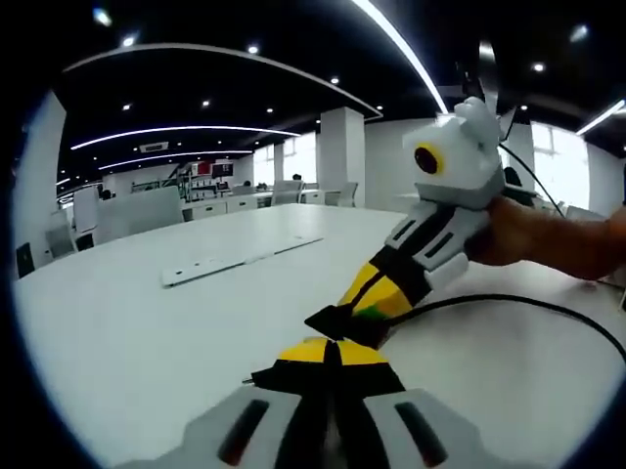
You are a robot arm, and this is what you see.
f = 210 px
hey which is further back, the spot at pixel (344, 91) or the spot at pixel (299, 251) The spot at pixel (344, 91).
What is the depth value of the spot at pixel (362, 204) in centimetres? ~464.3 centimetres.
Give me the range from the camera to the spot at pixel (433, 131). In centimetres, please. ~11.8 centimetres.
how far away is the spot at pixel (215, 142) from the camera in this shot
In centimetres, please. ~518.6 centimetres.
